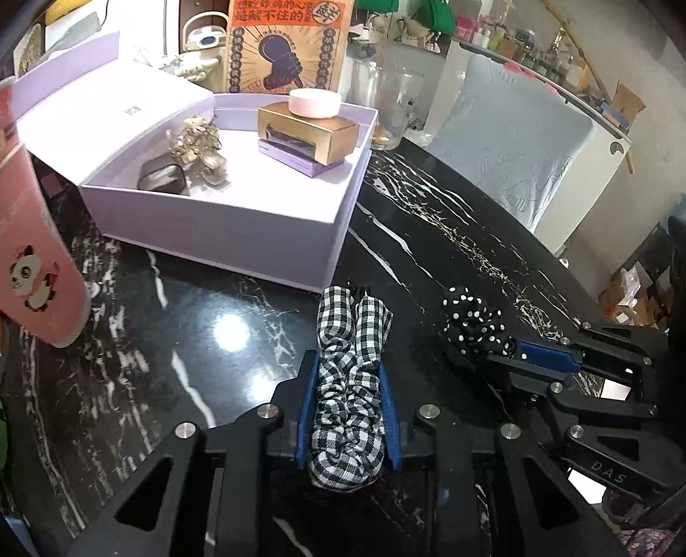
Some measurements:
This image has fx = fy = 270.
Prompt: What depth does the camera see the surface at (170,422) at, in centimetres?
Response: Roughly 11.1 centimetres.

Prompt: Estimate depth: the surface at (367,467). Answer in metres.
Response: Roughly 0.079 metres.

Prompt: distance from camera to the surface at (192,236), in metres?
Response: Roughly 0.157 metres.

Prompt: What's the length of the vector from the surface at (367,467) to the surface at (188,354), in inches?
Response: Roughly 4.6 inches.

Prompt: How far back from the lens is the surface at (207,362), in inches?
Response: Roughly 5.4 inches.

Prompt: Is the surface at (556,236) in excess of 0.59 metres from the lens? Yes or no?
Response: Yes.

